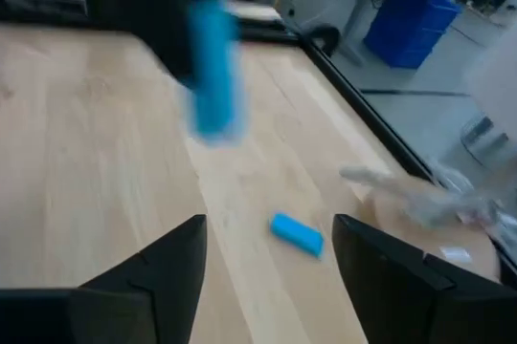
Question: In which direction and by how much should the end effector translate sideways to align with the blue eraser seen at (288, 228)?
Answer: right by 37 millimeters

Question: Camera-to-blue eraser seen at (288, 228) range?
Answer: 307 millimeters

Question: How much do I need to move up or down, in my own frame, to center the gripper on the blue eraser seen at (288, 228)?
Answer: down by 103 millimeters

